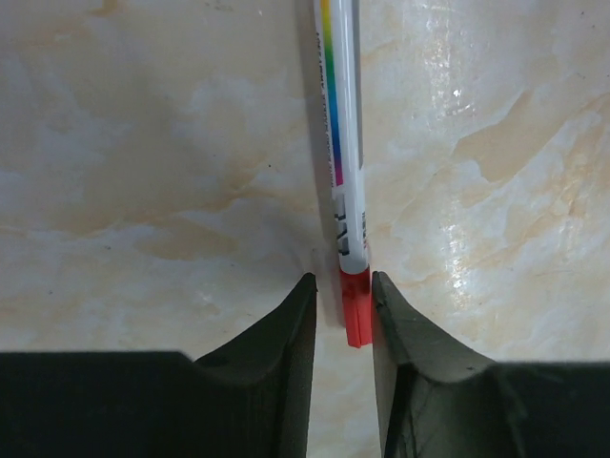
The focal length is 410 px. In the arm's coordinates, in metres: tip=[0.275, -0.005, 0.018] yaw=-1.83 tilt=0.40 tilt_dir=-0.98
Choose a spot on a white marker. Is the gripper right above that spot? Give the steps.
White marker: at (346, 143)
Where the gripper would land: (344, 281)
Gap right in the picture ≈ 0.000 m
Gap up in the picture ≈ 0.053 m
Picture right, in the arm's axes = (cos(yaw), sin(yaw)) = (cos(-1.83), sin(-1.83)) = (-0.256, -0.967)
Picture up, in the arm's axes = (-sin(yaw), cos(yaw)) = (0.967, -0.256)
Move = gap right × picture right + gap up × picture up = 0.000 × (-0.256, -0.967) + 0.053 × (0.967, -0.256) = (0.051, -0.014) m
New position = tip + move = (0.275, -0.005) + (0.051, -0.014) = (0.326, -0.019) m
Distance to move = √(0.051² + (-0.014)²) = 0.053 m
Lined up (within 0.02 m)? 0.053 ≥ 0.02, so no
